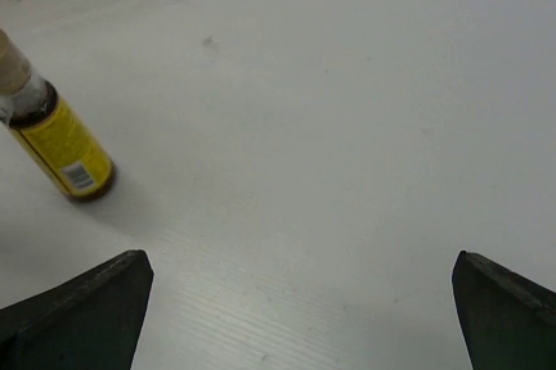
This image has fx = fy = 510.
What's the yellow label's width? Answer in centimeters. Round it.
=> About 4 cm.
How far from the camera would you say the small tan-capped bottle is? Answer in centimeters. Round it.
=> About 28 cm.
